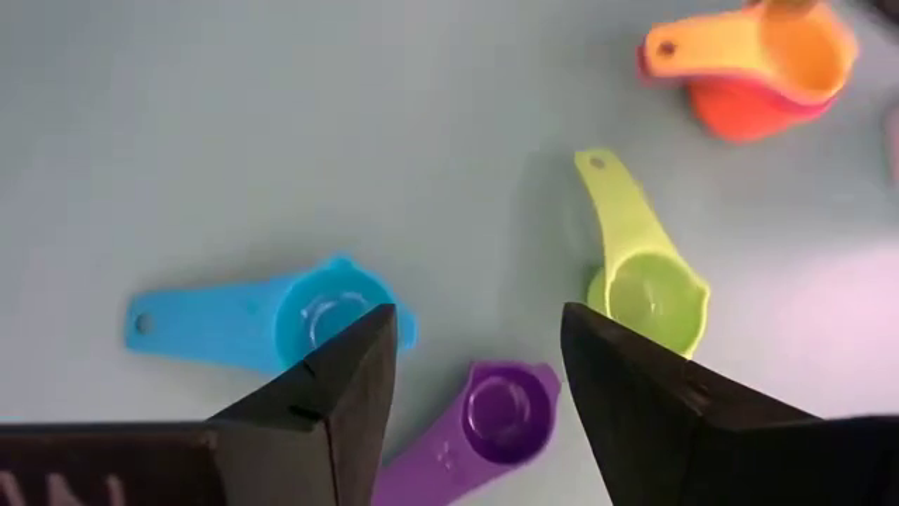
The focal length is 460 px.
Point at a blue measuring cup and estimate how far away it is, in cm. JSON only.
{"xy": [250, 325], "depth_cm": 20.8}
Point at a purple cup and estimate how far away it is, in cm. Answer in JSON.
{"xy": [488, 436], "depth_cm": 24.5}
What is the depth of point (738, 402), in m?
0.062
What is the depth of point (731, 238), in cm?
31.9
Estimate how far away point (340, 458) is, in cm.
6.5
